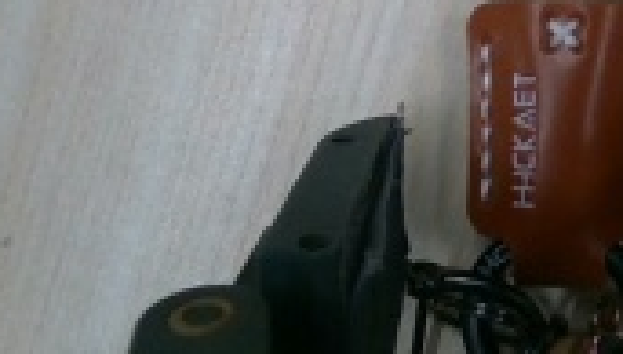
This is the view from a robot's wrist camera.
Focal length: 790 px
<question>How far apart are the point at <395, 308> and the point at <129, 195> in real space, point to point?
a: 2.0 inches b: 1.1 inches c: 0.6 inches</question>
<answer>a</answer>
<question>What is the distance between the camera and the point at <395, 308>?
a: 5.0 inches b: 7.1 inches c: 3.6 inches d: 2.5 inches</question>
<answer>c</answer>
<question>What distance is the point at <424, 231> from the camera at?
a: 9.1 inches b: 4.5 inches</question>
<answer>b</answer>
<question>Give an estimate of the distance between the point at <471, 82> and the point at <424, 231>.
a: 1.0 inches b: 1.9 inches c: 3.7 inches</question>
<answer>a</answer>
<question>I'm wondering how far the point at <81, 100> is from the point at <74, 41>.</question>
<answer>0.3 inches.</answer>
